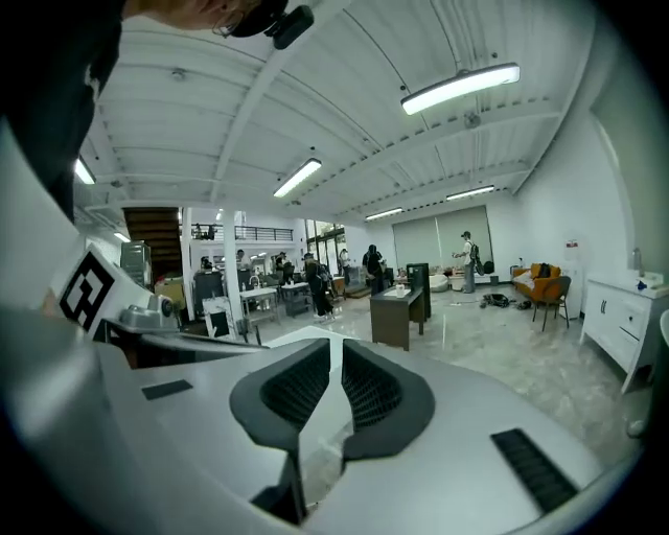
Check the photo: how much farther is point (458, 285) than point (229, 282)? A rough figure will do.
The front-to-back separation from point (229, 282) back to point (458, 285) is 1.0m.
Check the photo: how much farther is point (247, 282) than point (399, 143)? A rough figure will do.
The front-to-back separation from point (399, 143) back to point (247, 282) is 1.5m.
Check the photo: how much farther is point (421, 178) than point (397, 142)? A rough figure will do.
The front-to-back separation from point (397, 142) back to point (421, 178) is 1.1m.
